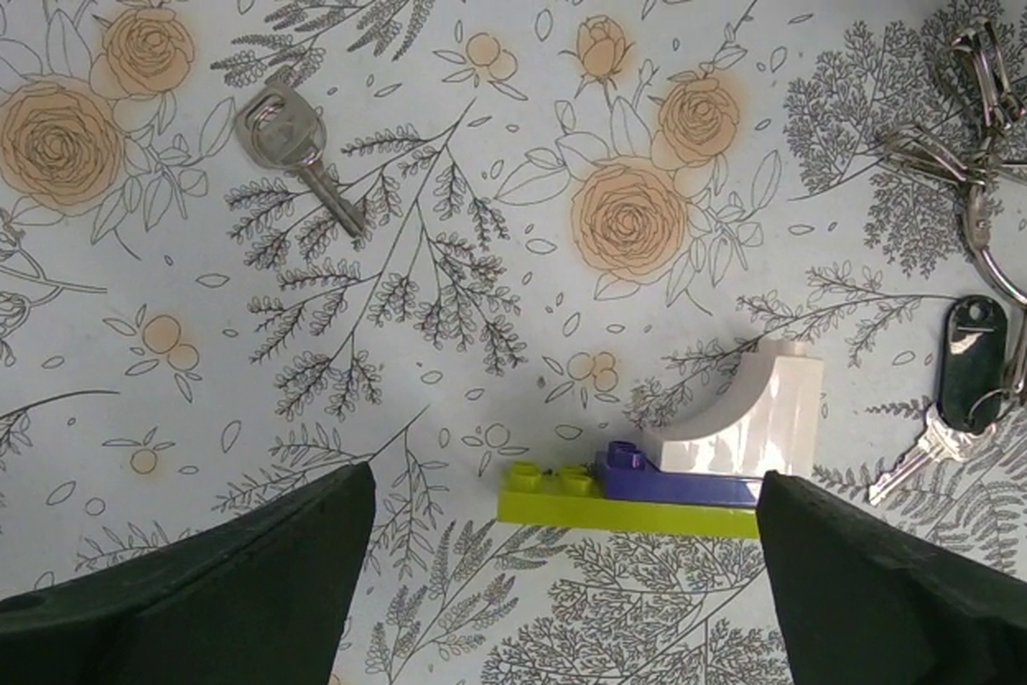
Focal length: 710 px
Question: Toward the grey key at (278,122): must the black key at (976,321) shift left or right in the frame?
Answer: Left.

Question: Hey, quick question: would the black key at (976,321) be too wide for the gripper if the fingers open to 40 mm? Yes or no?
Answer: No.

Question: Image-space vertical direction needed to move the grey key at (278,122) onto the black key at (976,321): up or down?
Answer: Down.

